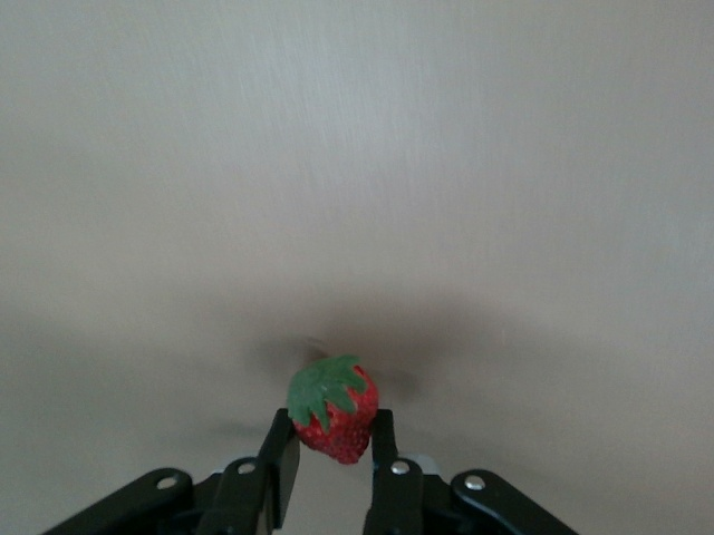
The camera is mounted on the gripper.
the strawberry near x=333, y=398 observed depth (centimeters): 13.6
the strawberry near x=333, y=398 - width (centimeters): 2.9
